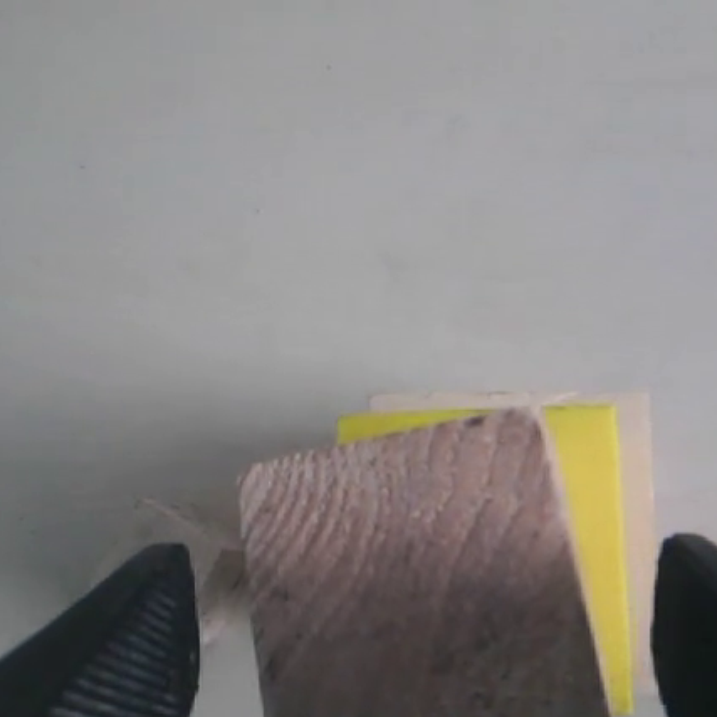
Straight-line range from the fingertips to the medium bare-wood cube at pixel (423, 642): 5 millimeters.
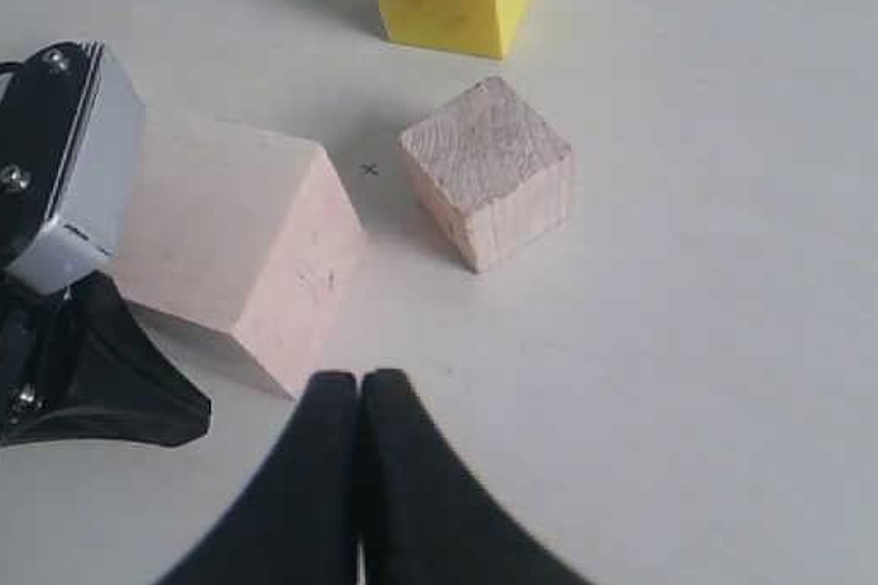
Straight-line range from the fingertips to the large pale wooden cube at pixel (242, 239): 179 millimeters.
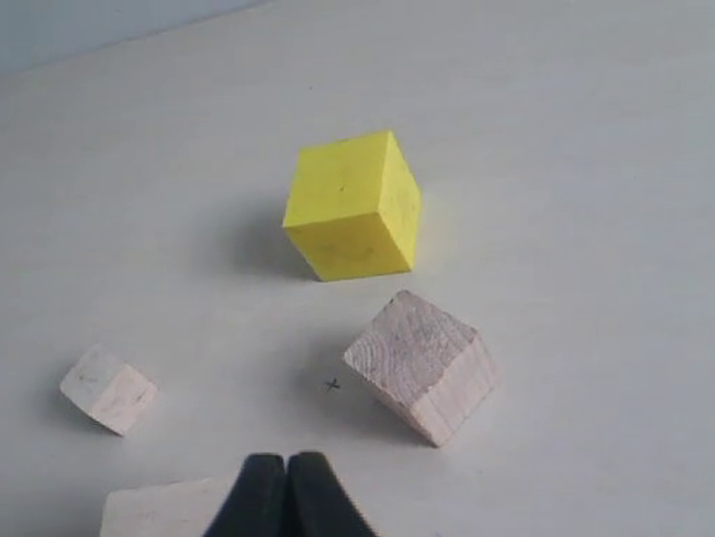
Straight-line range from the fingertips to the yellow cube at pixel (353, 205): 283 millimeters.
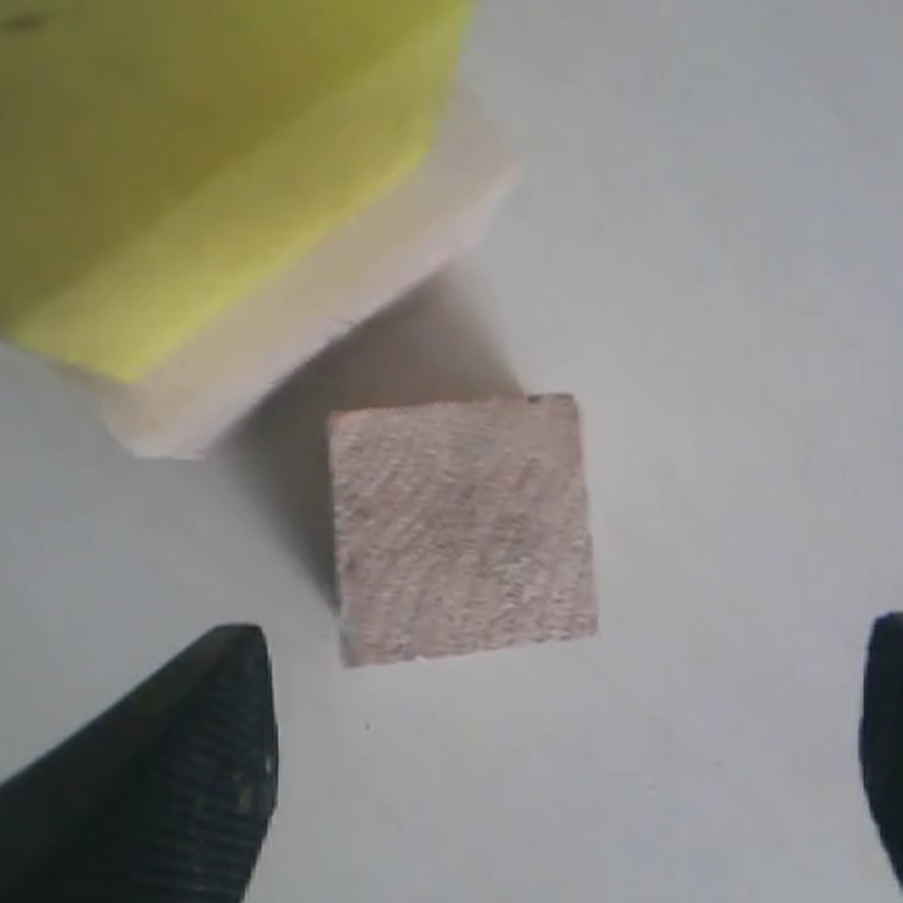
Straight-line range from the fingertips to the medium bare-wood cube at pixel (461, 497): 81 millimeters.
